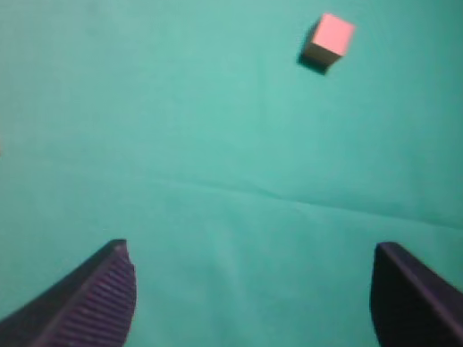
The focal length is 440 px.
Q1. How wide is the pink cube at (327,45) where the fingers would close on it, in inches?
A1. Probably around 1.3 inches.

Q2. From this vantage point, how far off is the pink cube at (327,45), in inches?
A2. Close to 14.9 inches.

